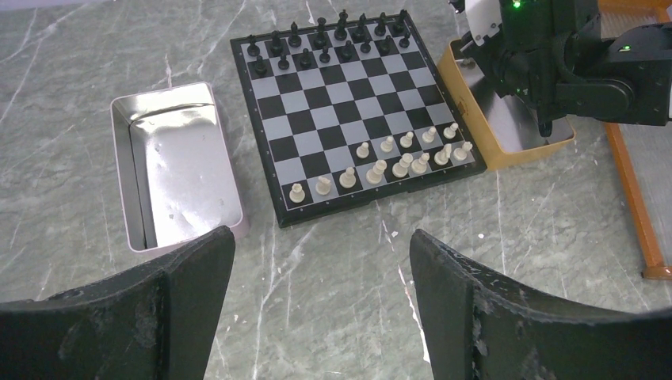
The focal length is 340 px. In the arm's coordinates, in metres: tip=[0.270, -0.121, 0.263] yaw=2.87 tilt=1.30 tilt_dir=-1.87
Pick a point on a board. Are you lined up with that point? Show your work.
Board: at (325, 107)
Going straight down, the gripper lands at: (303, 298)
Gap right in the picture ≈ 0.016 m
Gap up in the picture ≈ 0.244 m
Picture right, in the arm's axes = (cos(yaw), sin(yaw)) = (cos(2.87), sin(2.87)) = (-0.963, 0.268)
Picture up, in the arm's axes = (-sin(yaw), cos(yaw)) = (-0.268, -0.963)
Move = gap right · picture right + gap up · picture up = 0.016 · (-0.963, 0.268) + 0.244 · (-0.268, -0.963) = (-0.081, -0.231) m
New position = tip + move = (0.270, -0.121) + (-0.081, -0.231) = (0.189, -0.352) m
Distance to move = √((-0.081)² + (-0.231)²) = 0.245 m
Lined up (within 0.02 m)? 0.245 ≥ 0.02, so no
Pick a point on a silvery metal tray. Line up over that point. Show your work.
Silvery metal tray: at (181, 198)
Going straight down, the gripper lands at: (303, 298)
Gap right in the picture ≈ -0.151 m
Gap up in the picture ≈ 0.110 m
Picture right, in the arm's axes = (cos(yaw), sin(yaw)) = (cos(2.87), sin(2.87)) = (-0.963, 0.268)
Picture up, in the arm's axes = (-sin(yaw), cos(yaw)) = (-0.268, -0.963)
Move = gap right · picture right + gap up · picture up = -0.151 · (-0.963, 0.268) + 0.110 · (-0.268, -0.963) = (0.116, -0.146) m
New position = tip + move = (0.270, -0.121) + (0.116, -0.146) = (0.386, -0.267) m
Distance to move = √(0.116² + (-0.146)²) = 0.186 m
Already lined up (within 0.02 m)? 0.186 ≥ 0.02, so no
